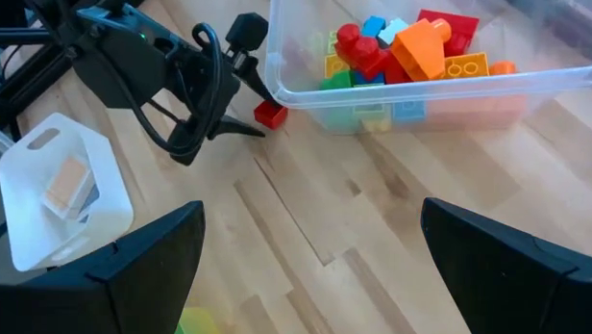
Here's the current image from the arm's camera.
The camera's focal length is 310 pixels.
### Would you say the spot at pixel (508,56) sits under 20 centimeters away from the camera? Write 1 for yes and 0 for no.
0

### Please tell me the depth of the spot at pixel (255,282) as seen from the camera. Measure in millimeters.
383 millimeters

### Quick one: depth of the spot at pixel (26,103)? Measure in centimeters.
60.2 centimeters

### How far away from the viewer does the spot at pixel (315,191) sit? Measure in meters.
0.387 meters

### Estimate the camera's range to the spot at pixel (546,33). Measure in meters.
0.348 meters

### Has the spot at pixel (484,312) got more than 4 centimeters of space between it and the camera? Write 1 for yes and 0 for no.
1

